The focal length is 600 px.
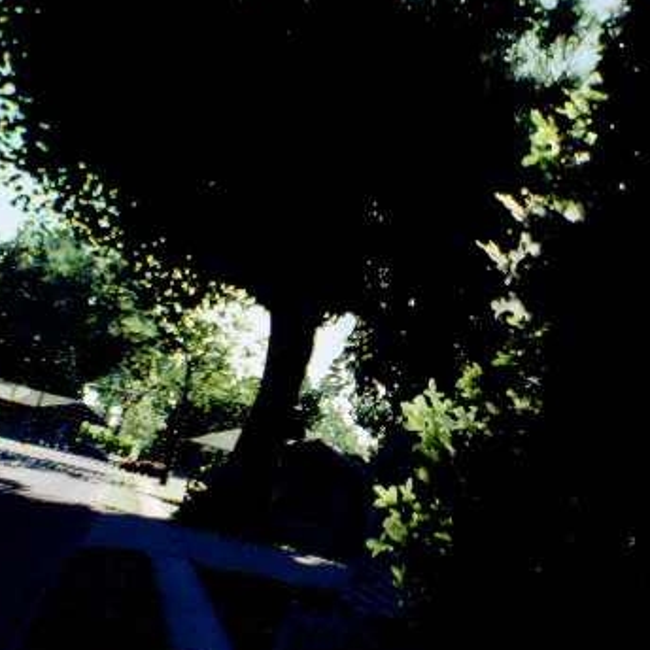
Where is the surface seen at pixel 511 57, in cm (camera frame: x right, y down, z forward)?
(1200, -1630, 3890)

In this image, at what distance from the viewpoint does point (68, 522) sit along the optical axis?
828 inches

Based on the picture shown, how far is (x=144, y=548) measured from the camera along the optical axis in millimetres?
19018

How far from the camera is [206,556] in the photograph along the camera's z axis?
21.0m

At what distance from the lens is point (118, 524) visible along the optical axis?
23.2 meters

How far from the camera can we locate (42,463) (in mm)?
47474

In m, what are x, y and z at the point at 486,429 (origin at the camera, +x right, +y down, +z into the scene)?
(2.25, 1.48, 7.93)

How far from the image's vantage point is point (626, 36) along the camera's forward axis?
26.1 feet

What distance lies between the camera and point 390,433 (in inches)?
2189

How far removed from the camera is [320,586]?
2023cm

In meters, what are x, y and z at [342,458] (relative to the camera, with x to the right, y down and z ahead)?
(1.50, 9.40, 40.89)

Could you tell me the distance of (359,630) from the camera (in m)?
9.49
